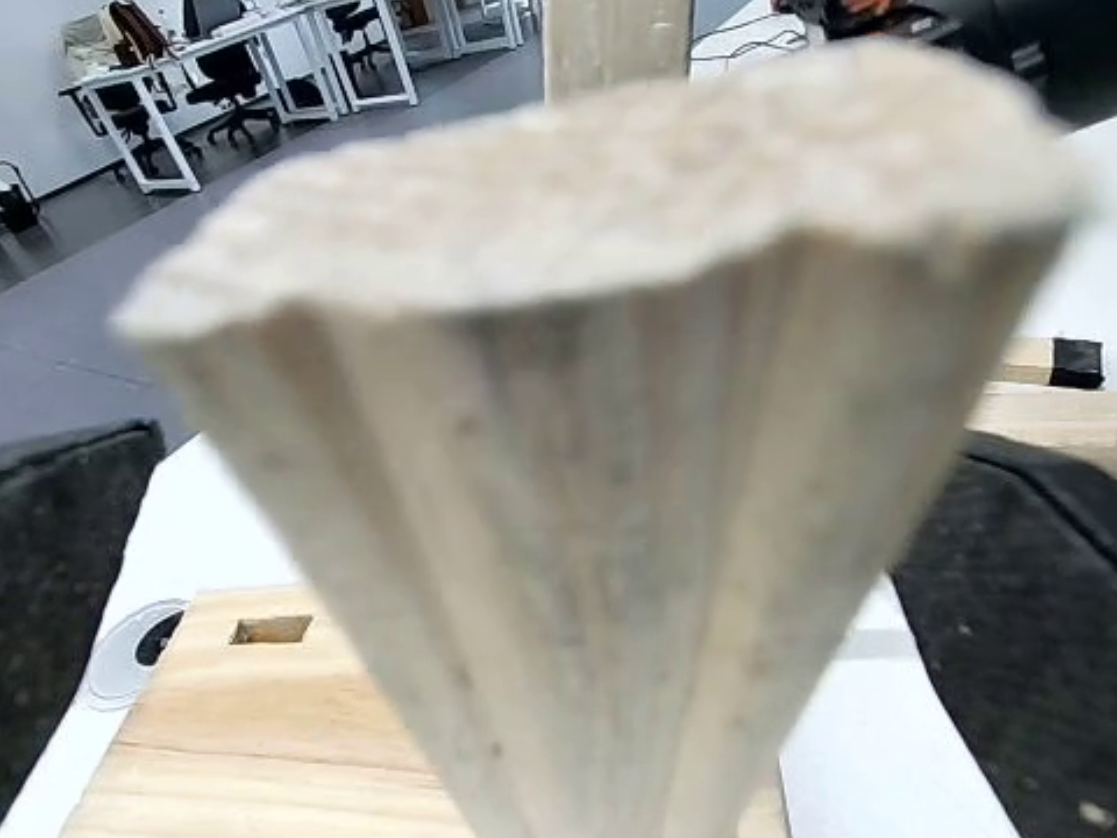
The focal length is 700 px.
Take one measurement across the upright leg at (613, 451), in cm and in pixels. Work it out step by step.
Actual span ≈ 6.1 cm
Edge pixels: (347, 638), (1062, 137)
Span in the image = √((1062 − 347)² + (638 − 137)²) = 873 px
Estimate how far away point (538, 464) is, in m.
0.04
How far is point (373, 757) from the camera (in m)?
0.20
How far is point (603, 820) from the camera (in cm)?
8.1
